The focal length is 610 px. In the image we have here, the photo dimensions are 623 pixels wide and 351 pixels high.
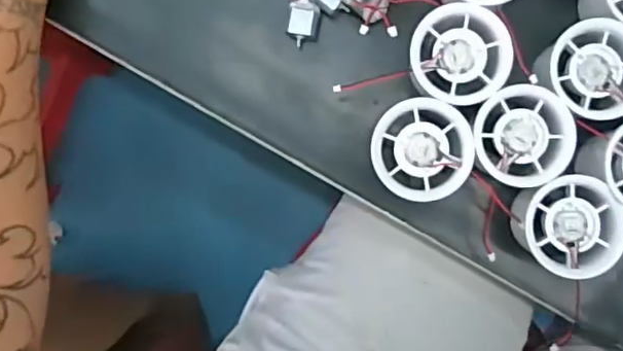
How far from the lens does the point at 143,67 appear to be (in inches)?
16.00

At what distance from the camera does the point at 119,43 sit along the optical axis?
1.340ft

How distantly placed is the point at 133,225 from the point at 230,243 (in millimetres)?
180

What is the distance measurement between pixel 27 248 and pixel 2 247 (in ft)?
0.048

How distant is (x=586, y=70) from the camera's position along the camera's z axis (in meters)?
0.335

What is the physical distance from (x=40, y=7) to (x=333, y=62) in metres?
0.175

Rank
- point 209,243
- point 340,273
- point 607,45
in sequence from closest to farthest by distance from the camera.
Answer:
point 607,45, point 340,273, point 209,243

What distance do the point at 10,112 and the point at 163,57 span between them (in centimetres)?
9.6

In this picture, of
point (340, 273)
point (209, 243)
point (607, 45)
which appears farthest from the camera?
point (209, 243)

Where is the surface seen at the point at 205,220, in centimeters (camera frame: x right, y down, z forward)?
(-18.2, 7.7, 110.4)

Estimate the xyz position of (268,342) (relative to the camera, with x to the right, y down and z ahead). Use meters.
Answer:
(-0.034, 0.141, 0.538)

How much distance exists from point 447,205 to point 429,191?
0.170 ft

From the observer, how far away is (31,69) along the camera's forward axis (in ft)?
1.199

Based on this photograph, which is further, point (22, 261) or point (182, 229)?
point (182, 229)

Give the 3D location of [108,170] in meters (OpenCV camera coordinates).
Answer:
(-0.350, -0.012, 1.114)

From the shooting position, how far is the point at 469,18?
335 millimetres

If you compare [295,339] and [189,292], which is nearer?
[295,339]

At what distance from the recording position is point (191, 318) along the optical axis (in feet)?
3.717

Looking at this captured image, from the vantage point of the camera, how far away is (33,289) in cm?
35.9

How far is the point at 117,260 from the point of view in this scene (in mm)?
1142

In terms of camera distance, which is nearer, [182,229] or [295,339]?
[295,339]

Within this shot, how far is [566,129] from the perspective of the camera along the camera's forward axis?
32.8 cm

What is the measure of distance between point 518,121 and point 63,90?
91.8cm
